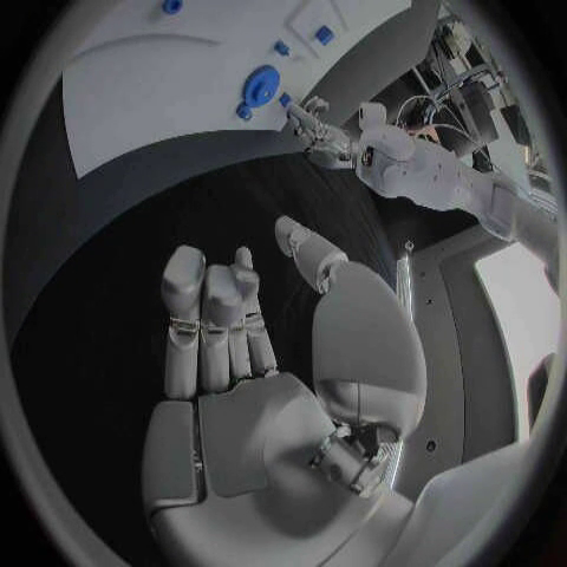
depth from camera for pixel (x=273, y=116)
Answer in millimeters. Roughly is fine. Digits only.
260
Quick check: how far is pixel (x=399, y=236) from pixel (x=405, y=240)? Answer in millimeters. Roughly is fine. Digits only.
148
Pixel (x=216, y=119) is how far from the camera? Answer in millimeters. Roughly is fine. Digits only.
179
